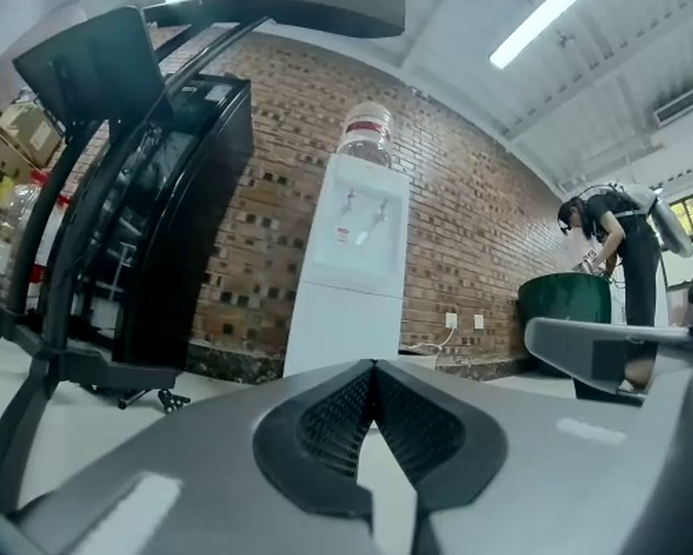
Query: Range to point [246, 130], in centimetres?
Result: 72.2cm
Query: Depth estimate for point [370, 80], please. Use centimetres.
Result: 128.4cm
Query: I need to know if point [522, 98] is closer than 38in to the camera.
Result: nope
